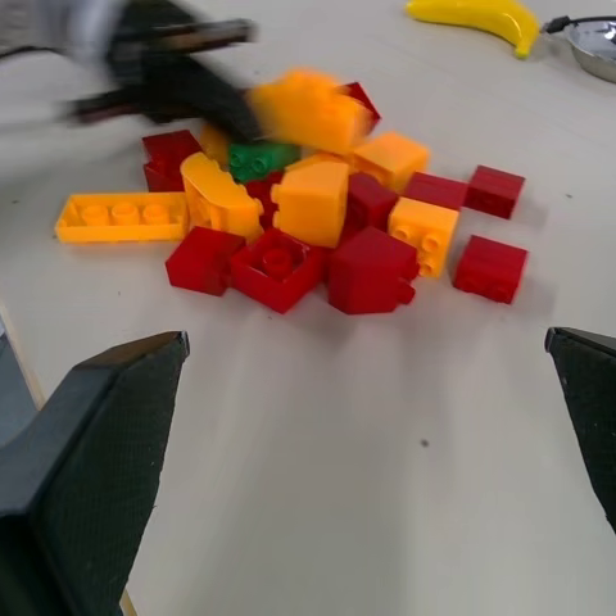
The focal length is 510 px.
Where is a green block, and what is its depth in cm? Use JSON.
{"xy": [256, 161], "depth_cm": 28.4}
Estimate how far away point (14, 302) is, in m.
0.236
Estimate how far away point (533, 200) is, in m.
0.321
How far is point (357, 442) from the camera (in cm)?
19.7
